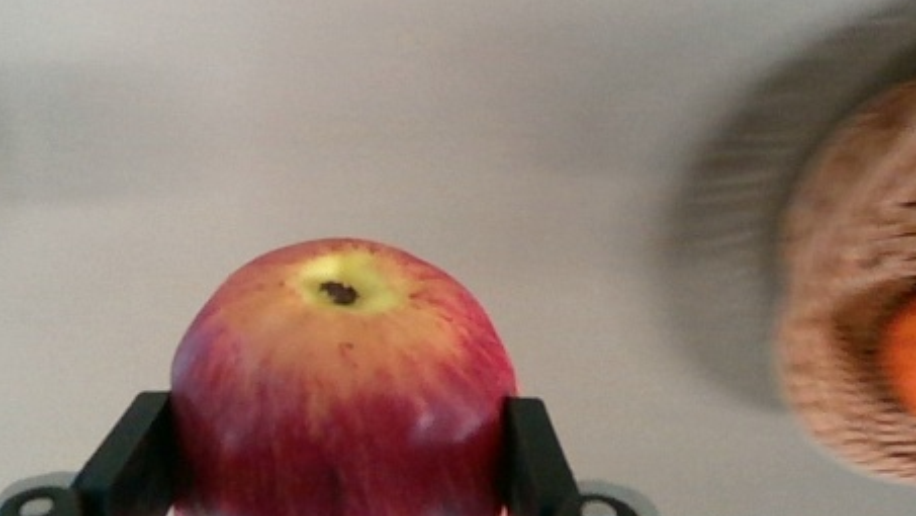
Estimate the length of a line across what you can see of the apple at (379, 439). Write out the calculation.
Physical size ≈ 5.7 cm
Edges: (178, 439), (500, 439)
Apparent size = 500 - 178 = 322 px
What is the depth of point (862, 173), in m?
0.307
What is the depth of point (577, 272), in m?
0.390
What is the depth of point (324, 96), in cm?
34.2
